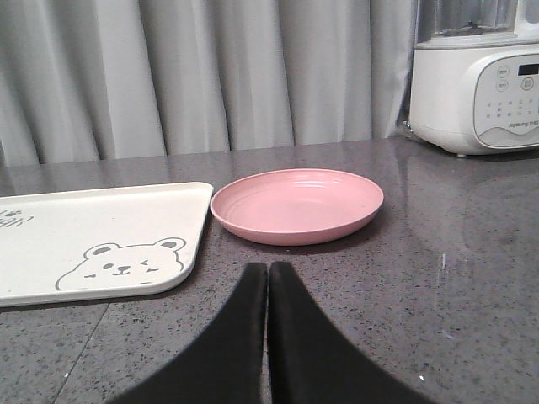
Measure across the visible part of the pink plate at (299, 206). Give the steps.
Actual span ≈ 18.6 cm
Edges: (211, 210), (381, 204)
Span in pixels = √((381 − 211)² + (210 − 204)²) = 170 px
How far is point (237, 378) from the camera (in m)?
0.065
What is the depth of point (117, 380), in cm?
27.6
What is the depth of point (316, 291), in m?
0.351
